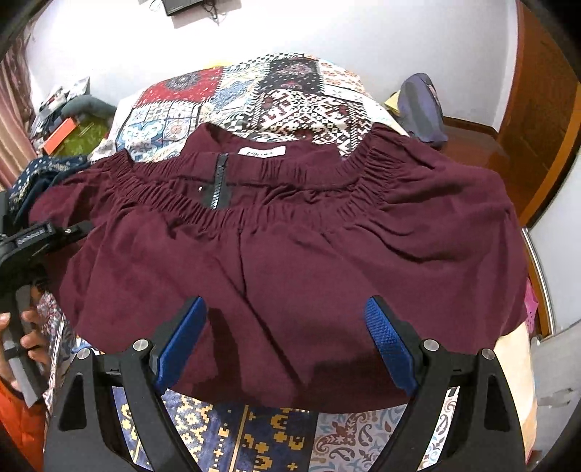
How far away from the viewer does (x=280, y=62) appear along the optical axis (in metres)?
0.478

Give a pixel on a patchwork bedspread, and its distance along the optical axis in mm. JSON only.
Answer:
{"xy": [254, 94], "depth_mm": 401}

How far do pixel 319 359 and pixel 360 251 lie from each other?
81 millimetres

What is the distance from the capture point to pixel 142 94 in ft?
1.526

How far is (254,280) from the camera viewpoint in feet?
0.485

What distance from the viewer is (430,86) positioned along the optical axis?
850 mm

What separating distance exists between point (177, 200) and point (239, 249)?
85mm

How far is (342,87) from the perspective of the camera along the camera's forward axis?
0.410 meters

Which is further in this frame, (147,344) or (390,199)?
(390,199)

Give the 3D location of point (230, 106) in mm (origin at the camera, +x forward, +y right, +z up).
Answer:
(419, -116, 294)

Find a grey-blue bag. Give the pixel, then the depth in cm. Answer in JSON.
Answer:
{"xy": [421, 105], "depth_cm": 91.1}

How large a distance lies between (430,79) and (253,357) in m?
1.686

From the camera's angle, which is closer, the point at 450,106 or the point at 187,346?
the point at 187,346

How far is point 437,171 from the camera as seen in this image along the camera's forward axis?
0.475 ft

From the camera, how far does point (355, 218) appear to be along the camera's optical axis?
0.176 metres

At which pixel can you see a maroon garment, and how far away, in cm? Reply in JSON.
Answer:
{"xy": [291, 232], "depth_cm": 17.2}

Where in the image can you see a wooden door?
[537, 120]

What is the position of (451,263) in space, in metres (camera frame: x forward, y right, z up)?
(0.131, 0.124, -0.017)

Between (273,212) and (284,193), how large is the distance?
28 mm

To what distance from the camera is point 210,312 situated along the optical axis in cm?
13.4

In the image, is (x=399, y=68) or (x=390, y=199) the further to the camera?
(x=399, y=68)
